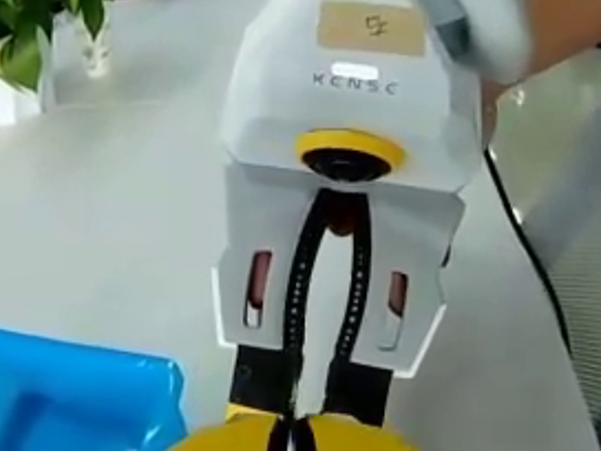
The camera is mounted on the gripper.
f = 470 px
Would you say pixel 250,348 is behind pixel 555,312, depth-wise, from the camera's view? (yes/no)
Answer: No.
From the camera's point of view, is pixel 162,416 or pixel 186,299 farther away?
Answer: Pixel 186,299, it's more distant.
State how much farther from the camera pixel 38,208 is than pixel 151,348.
Answer: Roughly 12.0 centimetres farther from the camera.
I'd like the distance from the camera to pixel 427,155.
Answer: Pixel 427,155 sits about 11.2 centimetres away.
